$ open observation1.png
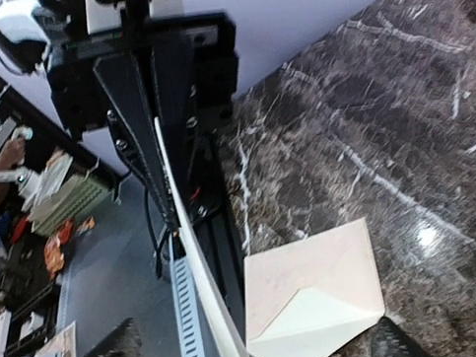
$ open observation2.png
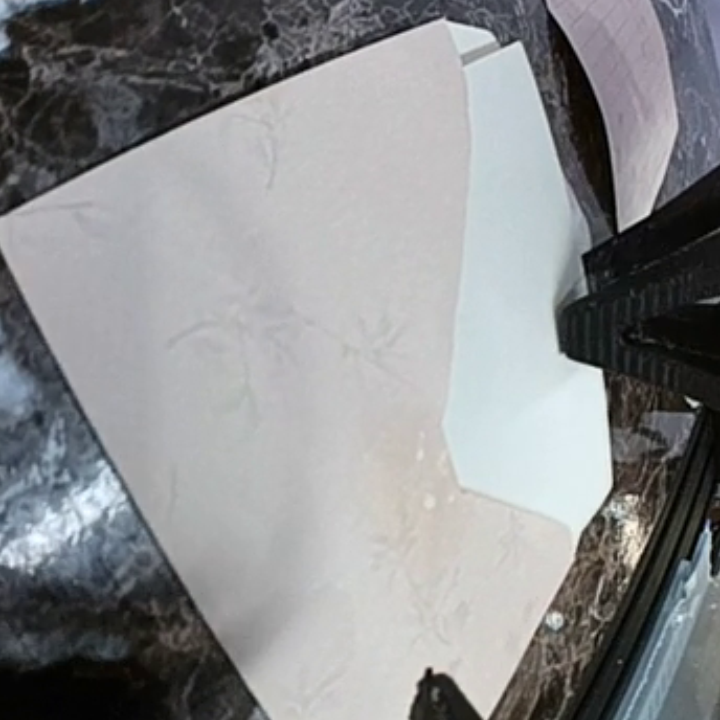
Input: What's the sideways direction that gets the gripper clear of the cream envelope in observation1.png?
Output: left
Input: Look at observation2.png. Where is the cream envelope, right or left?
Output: left
